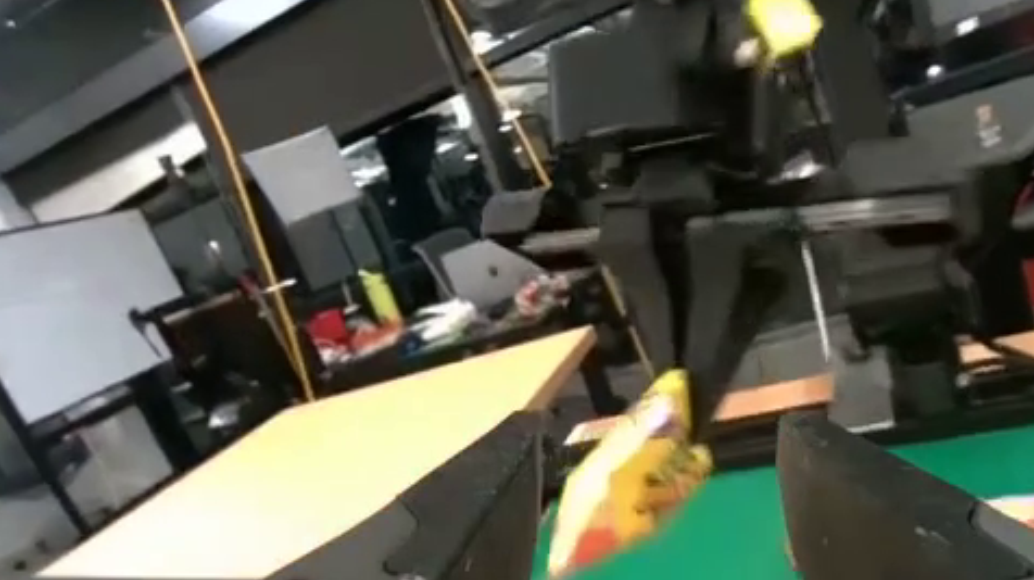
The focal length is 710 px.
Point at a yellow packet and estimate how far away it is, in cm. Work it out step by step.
Position in the image: (646, 468)
Endpoints: (548, 563), (689, 422)
Span in the image = √((689 - 548)² + (563 - 422)²) = 199 px
Physical span ≈ 6.6 cm
Depth = focal length × physical span / span in the image = 710 × 6.6 / 199 = 23.5 cm
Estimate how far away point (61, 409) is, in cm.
341.4
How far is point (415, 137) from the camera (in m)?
3.557
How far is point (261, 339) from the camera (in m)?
2.268
